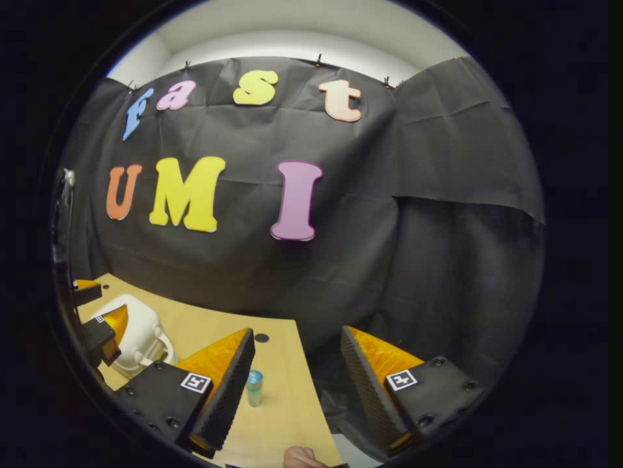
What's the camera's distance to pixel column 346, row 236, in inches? 34.1in.
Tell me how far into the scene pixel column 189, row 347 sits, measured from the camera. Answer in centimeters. 52.0cm.
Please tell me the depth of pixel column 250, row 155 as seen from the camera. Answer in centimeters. 76.1cm.
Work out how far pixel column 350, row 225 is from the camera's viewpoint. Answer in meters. 0.865m.
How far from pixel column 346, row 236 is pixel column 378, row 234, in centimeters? 15.1cm.
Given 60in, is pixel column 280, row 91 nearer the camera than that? Yes.
